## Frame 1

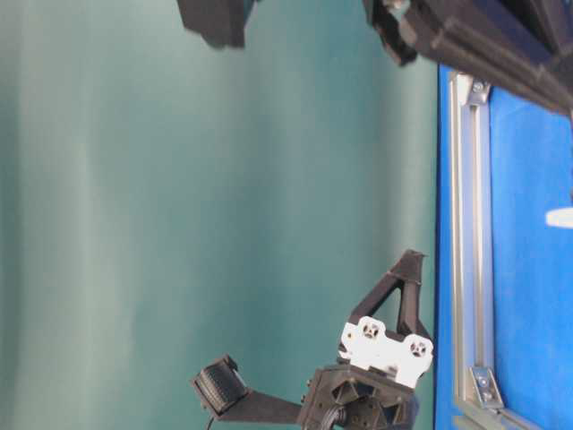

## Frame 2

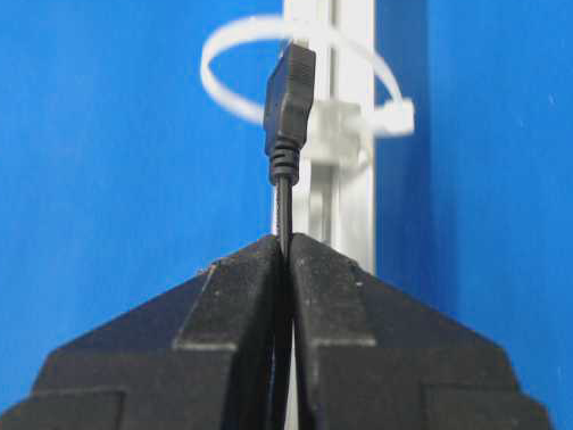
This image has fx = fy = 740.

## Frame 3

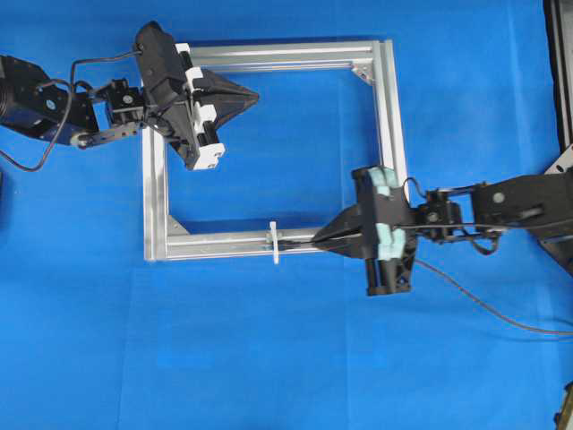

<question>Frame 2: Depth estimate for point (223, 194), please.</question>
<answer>roughly 236 millimeters</answer>
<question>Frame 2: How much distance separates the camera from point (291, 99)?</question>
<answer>roughly 148 millimeters</answer>
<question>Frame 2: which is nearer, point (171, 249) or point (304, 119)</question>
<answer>point (304, 119)</answer>
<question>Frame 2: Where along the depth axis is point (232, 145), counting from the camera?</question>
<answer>roughly 244 millimeters</answer>
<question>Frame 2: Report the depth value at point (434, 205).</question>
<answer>roughly 233 millimeters</answer>
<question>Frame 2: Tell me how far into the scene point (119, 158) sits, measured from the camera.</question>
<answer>roughly 243 millimeters</answer>
